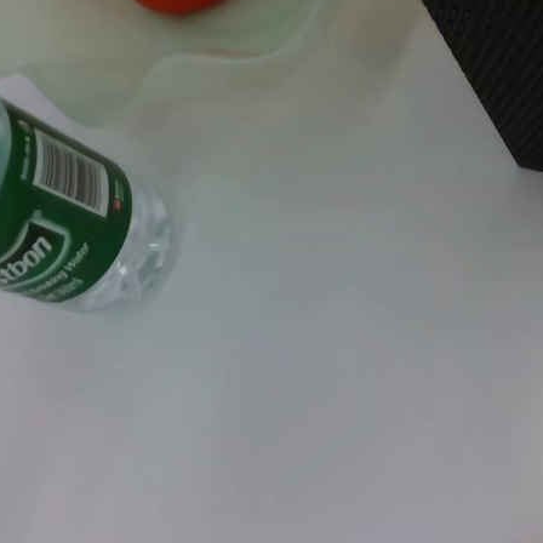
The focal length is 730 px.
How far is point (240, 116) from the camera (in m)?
0.30
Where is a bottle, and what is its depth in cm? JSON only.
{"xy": [52, 222], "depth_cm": 23.7}
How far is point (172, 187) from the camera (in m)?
0.30
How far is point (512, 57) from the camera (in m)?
0.17
